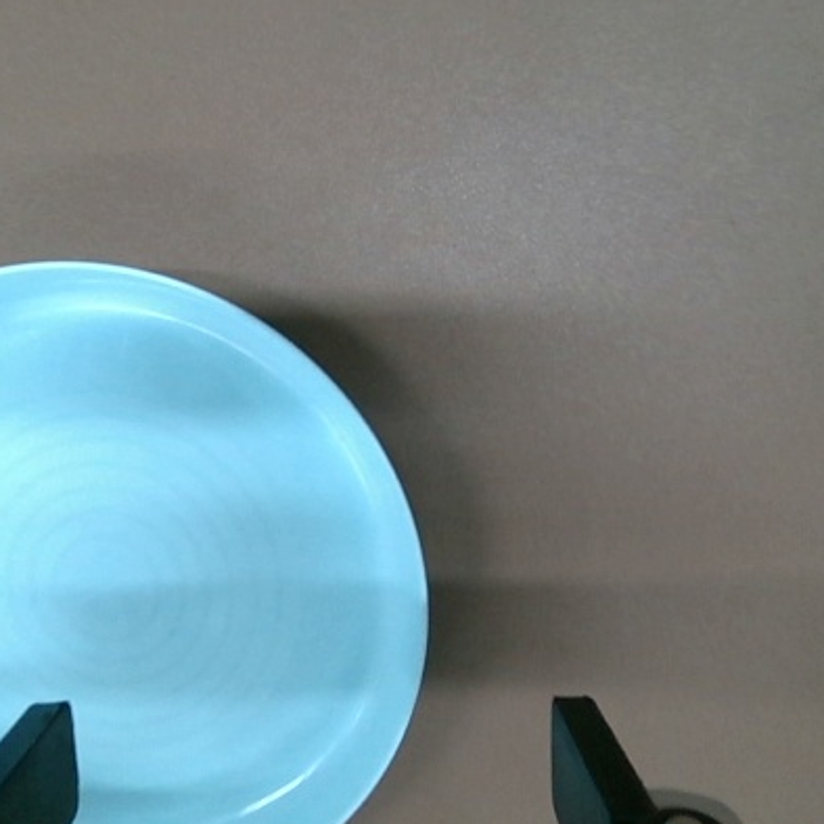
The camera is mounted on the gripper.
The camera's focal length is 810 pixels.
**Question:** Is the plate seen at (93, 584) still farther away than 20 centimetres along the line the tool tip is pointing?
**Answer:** No.

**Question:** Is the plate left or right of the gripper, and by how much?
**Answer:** Left 7.0 centimetres.

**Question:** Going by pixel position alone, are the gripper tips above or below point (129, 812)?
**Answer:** Above.

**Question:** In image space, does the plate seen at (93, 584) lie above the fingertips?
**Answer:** Yes.

